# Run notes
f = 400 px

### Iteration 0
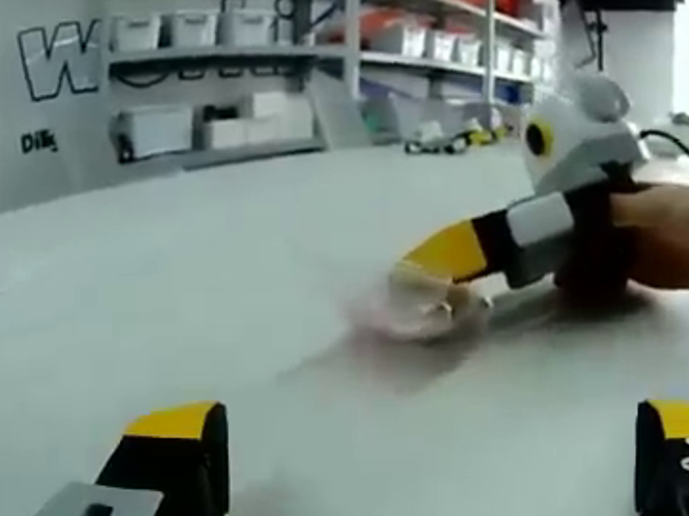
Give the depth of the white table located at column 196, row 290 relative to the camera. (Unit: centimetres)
33.3

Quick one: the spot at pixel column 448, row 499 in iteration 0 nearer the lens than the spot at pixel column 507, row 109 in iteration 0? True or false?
true

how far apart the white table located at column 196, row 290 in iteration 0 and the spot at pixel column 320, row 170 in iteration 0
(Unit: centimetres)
64.8


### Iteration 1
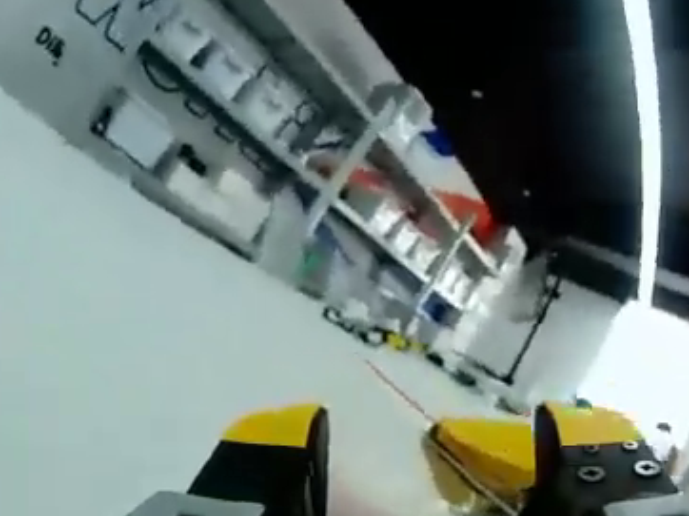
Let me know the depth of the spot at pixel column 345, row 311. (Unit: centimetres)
111.0

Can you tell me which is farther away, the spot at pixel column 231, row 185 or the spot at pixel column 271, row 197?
spot at pixel column 271, row 197

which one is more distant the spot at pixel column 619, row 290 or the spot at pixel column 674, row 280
spot at pixel column 619, row 290

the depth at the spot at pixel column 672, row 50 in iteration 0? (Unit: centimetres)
324.1

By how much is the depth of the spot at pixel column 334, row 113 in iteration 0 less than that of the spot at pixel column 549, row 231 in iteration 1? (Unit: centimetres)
276.7

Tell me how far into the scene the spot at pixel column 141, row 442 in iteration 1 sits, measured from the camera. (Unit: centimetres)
17.2

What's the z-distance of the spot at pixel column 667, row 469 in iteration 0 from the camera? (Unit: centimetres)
5.8

